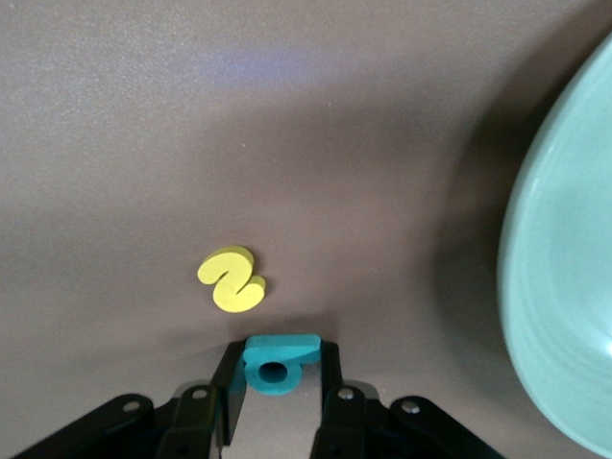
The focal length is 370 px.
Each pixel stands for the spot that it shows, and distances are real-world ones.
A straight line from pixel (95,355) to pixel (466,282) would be 156 mm long.
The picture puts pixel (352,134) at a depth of 129 mm.
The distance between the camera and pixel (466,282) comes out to 146 mm.
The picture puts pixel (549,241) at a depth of 132 mm.
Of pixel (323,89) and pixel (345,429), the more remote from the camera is pixel (323,89).
